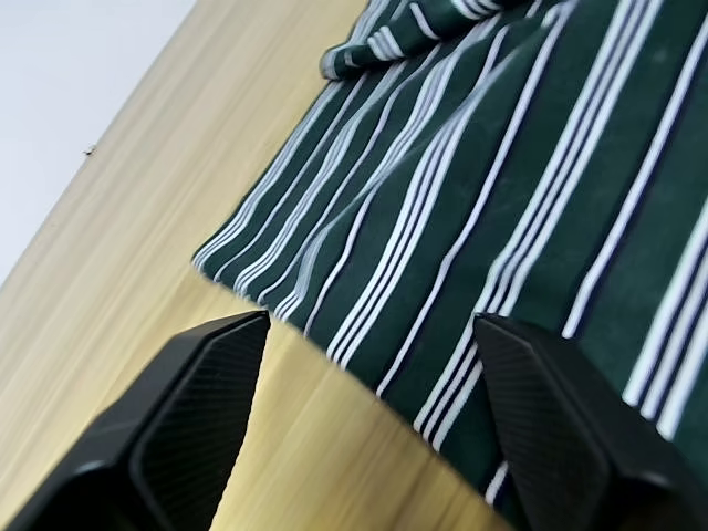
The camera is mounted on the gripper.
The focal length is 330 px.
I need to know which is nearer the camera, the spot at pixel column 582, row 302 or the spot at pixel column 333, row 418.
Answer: the spot at pixel column 582, row 302
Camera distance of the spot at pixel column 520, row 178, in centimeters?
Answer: ~10.3 centimetres
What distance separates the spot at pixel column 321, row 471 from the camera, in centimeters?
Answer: ~10.5 centimetres
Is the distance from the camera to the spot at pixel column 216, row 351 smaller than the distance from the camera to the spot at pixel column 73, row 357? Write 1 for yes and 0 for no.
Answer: 1
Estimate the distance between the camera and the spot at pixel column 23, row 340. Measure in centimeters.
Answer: ~31.2 centimetres
